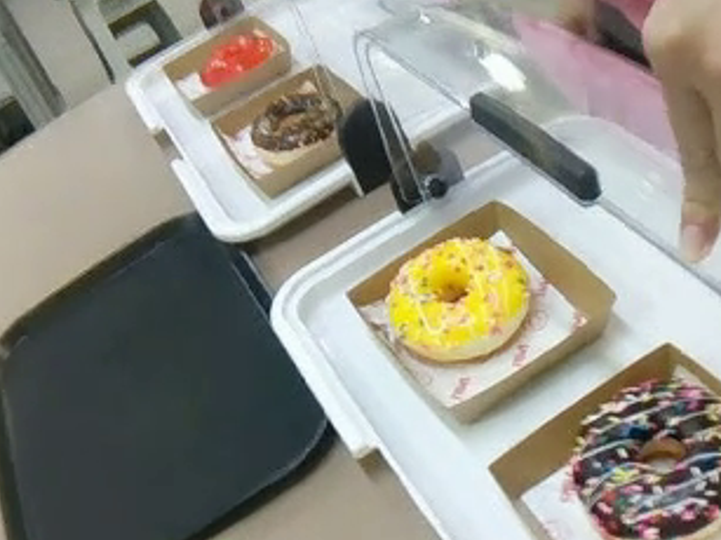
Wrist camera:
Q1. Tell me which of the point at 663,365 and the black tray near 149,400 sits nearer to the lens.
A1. Pretty sure it's the point at 663,365.

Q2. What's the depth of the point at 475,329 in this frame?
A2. Maybe 520 millimeters.

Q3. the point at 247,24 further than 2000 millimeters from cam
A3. no

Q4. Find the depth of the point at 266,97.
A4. Close to 848 millimeters.

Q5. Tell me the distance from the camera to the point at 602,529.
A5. About 399 millimeters.

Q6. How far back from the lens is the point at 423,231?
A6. Its depth is about 634 millimeters.

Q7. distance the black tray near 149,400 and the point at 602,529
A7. Roughly 368 millimeters.

